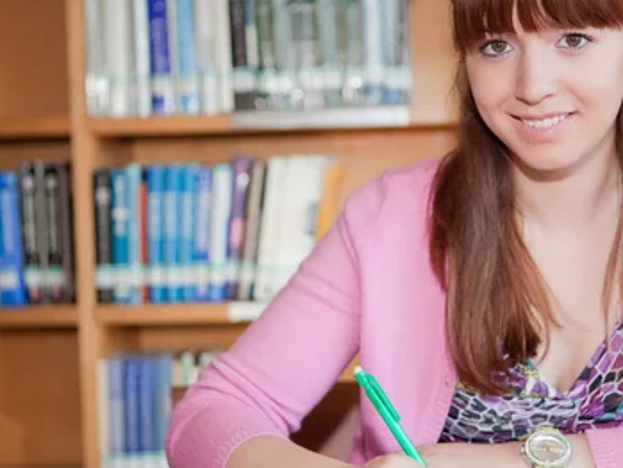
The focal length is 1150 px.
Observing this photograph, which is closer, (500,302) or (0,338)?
(500,302)

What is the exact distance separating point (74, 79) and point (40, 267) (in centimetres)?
43

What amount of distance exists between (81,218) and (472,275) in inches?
53.7

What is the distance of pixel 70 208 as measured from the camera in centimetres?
258

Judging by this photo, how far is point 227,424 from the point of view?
1164 millimetres

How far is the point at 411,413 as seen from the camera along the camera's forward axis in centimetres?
136

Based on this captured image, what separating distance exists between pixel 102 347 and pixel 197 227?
1.14ft

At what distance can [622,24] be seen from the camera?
4.11 feet

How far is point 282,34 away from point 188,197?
0.41 m

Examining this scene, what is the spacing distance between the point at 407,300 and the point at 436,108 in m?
1.10

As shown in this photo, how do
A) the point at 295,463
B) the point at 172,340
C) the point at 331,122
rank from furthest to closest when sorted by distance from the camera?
the point at 172,340 → the point at 331,122 → the point at 295,463

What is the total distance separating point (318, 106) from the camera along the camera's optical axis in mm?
2472

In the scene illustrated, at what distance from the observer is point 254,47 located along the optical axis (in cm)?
248

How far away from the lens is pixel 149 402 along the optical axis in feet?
8.45

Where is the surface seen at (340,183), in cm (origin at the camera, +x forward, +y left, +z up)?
(267, -7, 12)

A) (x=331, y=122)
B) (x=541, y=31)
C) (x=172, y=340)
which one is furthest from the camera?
(x=172, y=340)

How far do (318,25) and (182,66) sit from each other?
31cm

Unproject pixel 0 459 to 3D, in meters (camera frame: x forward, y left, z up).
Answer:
(2.95, 0.78, -0.57)

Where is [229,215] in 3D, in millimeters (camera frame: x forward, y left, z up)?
(2529, 180, 41)

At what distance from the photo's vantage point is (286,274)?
8.17ft

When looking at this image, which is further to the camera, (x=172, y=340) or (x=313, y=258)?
(x=172, y=340)

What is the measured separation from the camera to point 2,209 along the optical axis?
102 inches

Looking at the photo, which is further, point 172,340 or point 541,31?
point 172,340
